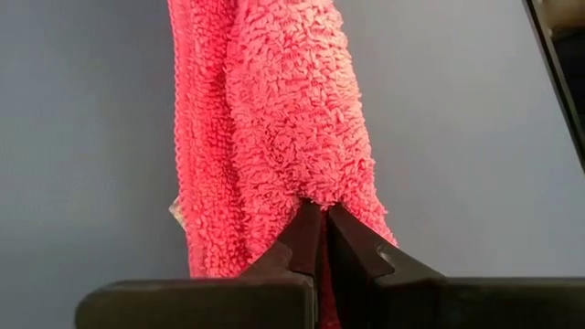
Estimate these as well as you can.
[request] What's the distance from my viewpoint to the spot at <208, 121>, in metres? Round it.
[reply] 0.11 m
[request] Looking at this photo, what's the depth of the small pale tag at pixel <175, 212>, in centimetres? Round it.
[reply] 11 cm
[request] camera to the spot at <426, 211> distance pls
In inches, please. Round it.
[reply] 7 in
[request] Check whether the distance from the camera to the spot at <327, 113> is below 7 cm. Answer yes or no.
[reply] no
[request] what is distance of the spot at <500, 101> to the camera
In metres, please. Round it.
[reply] 0.21 m
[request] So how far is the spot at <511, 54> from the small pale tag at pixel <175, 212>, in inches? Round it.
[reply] 10 in
